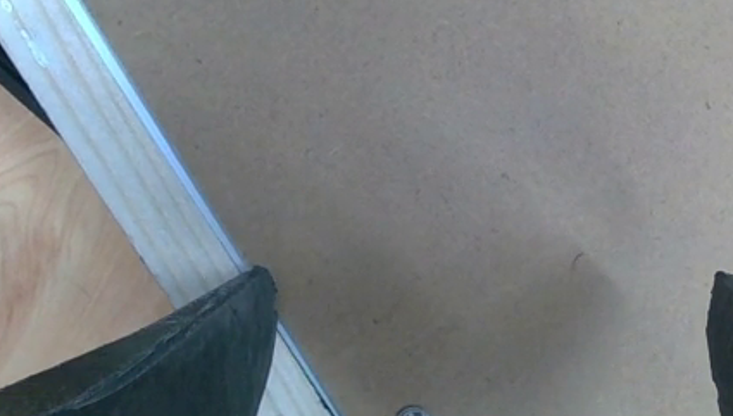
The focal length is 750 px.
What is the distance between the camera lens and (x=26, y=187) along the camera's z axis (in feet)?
0.63

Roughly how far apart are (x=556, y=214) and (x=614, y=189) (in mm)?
17

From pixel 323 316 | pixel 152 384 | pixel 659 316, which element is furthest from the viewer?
pixel 659 316

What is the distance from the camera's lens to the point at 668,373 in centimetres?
18.2

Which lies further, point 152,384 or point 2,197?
point 2,197

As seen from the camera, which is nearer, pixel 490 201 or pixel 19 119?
pixel 490 201

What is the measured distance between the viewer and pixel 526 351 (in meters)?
0.17

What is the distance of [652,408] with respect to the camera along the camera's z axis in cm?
18.2

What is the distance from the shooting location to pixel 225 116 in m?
0.14

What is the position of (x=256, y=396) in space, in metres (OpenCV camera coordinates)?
(-0.019, 0.034, 0.140)

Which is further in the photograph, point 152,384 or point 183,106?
point 183,106

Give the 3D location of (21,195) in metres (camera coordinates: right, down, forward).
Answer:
(-0.080, -0.003, 0.193)

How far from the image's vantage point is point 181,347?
0.11 metres

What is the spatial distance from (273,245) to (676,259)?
0.330 feet

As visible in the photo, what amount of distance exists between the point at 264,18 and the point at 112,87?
0.03m

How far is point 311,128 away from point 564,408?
3.56 inches

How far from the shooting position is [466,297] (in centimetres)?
16.3

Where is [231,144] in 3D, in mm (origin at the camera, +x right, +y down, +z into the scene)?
(-24, -12, 144)

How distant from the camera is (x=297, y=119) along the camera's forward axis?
0.15m

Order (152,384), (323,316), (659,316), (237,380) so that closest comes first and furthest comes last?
(152,384), (237,380), (323,316), (659,316)

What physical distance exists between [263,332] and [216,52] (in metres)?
0.05

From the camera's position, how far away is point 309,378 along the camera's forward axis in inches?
5.94
